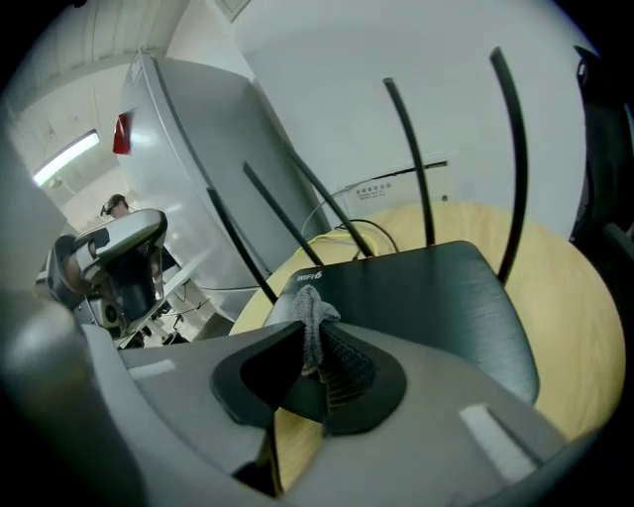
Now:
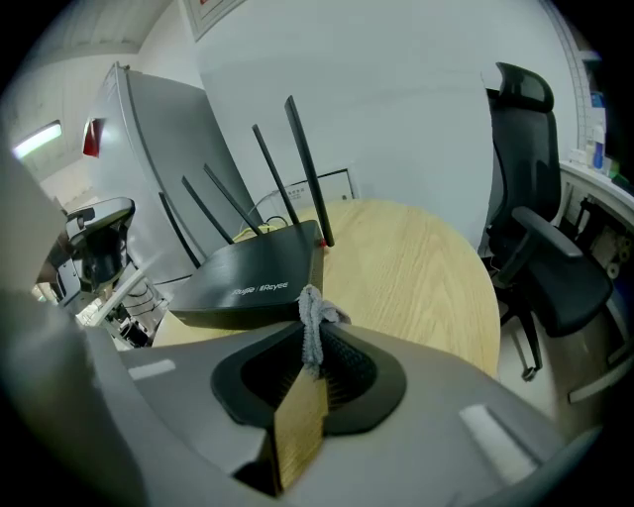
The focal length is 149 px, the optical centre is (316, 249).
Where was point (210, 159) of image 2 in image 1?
[263, 152]
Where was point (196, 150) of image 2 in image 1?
[247, 141]
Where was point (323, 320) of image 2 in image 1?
on the gripper
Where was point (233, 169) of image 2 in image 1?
[287, 164]
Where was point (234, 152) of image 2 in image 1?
[295, 141]
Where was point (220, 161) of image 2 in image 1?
[273, 155]
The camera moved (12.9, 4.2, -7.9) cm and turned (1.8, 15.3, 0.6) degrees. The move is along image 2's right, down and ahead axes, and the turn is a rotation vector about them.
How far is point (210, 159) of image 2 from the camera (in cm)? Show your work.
Match in image 1: (263, 152)
Lens distortion: too large to triangulate
Depth ≈ 49.6 cm
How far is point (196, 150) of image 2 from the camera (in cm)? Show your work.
Match in image 1: (247, 141)
Lens distortion: too large to triangulate
Depth ≈ 42.0 cm
